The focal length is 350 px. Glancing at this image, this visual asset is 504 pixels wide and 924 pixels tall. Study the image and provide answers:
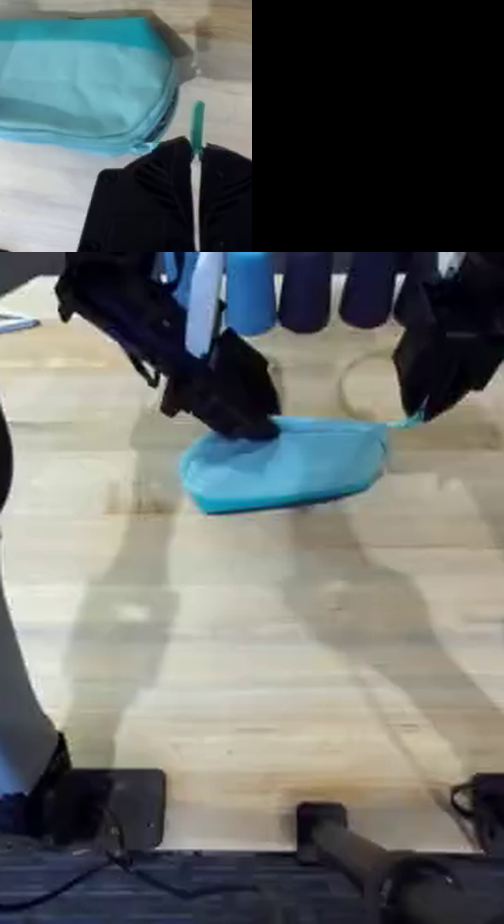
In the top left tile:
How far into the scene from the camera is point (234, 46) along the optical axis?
0.825 ft

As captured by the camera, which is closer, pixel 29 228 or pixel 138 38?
pixel 138 38

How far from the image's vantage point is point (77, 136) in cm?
22.2

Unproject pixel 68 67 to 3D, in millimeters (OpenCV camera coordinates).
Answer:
(-37, -39, 246)

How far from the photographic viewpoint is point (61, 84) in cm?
24.2

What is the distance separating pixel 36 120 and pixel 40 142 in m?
0.015

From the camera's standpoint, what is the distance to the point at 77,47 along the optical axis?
0.817 ft

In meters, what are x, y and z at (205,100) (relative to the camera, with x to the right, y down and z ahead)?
(0.067, -0.022, 0.288)

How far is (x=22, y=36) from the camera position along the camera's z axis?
265 millimetres

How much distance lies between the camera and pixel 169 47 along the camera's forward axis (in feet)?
0.884

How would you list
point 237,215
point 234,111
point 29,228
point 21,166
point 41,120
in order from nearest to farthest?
point 237,215, point 41,120, point 234,111, point 21,166, point 29,228

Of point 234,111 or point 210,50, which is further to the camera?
point 234,111

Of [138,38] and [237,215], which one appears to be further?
[138,38]

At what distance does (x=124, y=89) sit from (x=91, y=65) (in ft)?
0.098

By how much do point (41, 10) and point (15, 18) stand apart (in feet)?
0.083

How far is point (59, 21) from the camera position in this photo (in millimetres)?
269

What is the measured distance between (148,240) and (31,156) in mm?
304

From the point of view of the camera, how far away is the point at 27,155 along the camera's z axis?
0.402m

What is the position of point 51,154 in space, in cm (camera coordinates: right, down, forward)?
(-7.7, 3.0, 39.0)

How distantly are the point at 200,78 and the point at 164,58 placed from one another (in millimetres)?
50

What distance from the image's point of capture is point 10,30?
0.890 feet

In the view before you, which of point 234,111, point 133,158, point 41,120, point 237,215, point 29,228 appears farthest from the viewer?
point 29,228

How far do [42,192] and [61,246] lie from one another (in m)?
0.114
